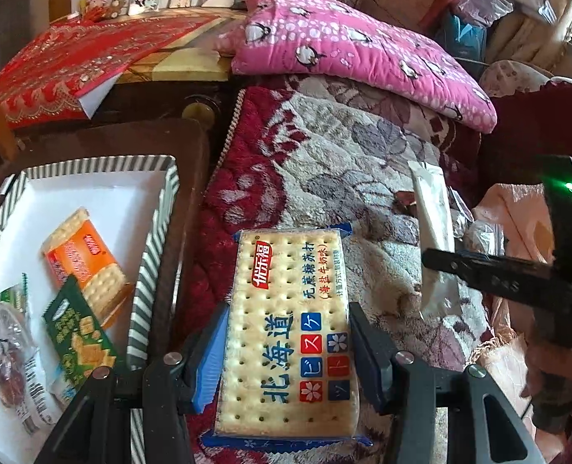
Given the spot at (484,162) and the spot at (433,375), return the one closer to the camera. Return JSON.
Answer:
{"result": "spot at (433,375)"}
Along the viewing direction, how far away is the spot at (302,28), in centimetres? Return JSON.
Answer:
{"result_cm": 34.2}
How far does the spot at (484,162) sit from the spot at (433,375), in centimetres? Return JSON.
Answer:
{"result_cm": 59.3}
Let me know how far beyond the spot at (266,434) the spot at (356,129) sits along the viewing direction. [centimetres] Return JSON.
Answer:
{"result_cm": 31.2}
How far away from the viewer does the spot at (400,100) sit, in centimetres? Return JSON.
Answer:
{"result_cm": 40.9}
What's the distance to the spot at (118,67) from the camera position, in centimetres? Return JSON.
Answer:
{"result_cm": 37.9}
